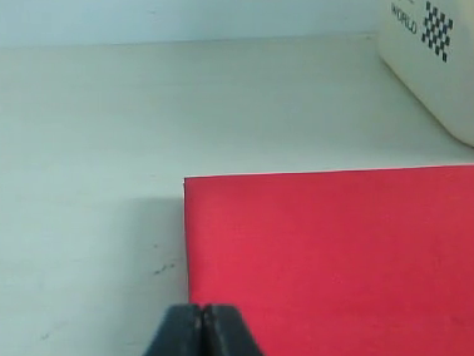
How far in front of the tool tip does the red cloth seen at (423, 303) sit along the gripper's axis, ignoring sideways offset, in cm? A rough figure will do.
20 centimeters
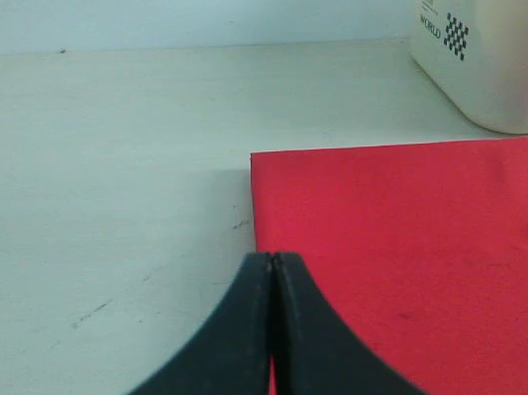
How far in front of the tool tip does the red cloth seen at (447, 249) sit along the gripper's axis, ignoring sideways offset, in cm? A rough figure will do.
20 centimeters
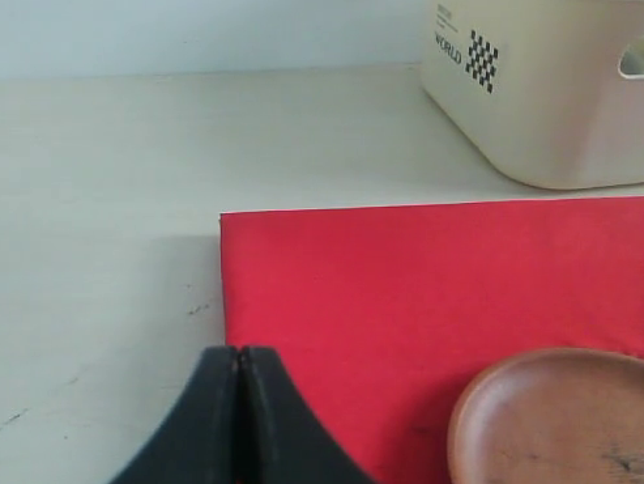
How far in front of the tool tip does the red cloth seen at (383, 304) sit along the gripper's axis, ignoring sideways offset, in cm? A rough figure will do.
22 centimeters
